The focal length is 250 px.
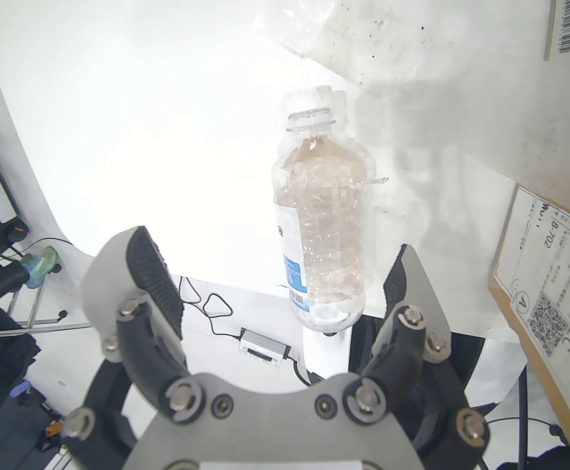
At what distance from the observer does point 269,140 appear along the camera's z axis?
7.97 inches

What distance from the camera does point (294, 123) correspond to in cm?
14.9

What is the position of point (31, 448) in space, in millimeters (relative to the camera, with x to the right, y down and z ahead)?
(-3482, 2951, 2782)

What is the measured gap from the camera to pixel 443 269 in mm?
218

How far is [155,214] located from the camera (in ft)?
0.91

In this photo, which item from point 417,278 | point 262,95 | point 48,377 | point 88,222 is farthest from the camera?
point 48,377

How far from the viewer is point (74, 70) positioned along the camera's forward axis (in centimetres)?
21.4

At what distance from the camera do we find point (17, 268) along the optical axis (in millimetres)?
1324

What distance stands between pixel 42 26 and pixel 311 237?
1.069ft

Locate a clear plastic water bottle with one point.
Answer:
(322, 217)

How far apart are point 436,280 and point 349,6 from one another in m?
0.23

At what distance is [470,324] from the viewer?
23.8cm

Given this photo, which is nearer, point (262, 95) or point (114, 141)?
point (262, 95)

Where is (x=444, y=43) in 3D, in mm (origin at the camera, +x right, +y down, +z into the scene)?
(99, -119, 144)

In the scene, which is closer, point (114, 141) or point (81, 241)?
point (114, 141)

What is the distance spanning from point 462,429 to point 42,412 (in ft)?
17.44

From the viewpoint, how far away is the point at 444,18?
13.8 cm

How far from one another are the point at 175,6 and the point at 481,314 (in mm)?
372
